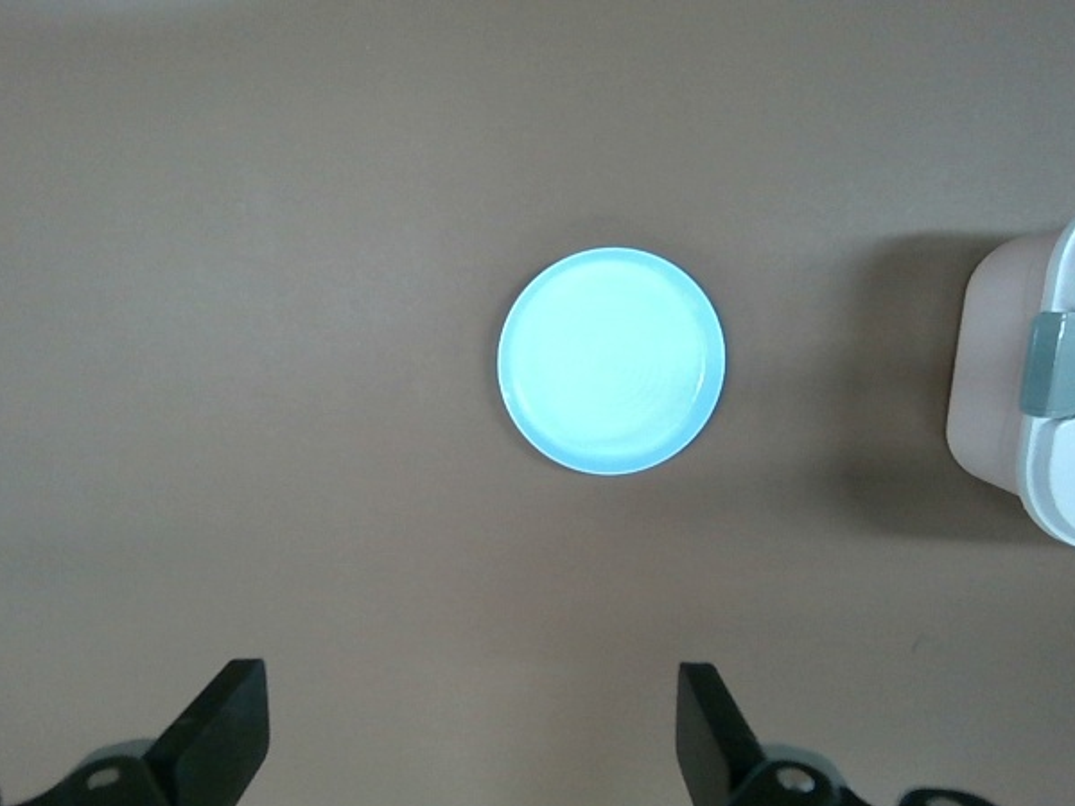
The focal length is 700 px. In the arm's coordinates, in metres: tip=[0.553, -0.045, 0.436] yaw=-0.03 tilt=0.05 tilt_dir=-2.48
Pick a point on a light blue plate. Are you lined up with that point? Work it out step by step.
Light blue plate: pixel (614, 363)
Where the gripper would land: (522, 450)
Error right in the image ≈ 0.079 m
Error up in the image ≈ 0.073 m
Image right, in the arm's axes = (cos(yaw), sin(yaw)) = (cos(-0.03), sin(-0.03)) = (1.000, -0.030)
Image up, in the arm's axes = (-sin(yaw), cos(yaw)) = (0.030, 1.000)
Move = error right × image right + error up × image up = 0.079 × (1.000, -0.030) + 0.073 × (0.030, 1.000) = (0.081, 0.071) m
Goal = tip + move = (0.553, -0.045) + (0.081, 0.071) = (0.634, 0.026) m
Length of the move = √(0.081² + 0.071²) = 0.108 m
Lined up (within 0.02 m)? 0.108 ≥ 0.02, so no
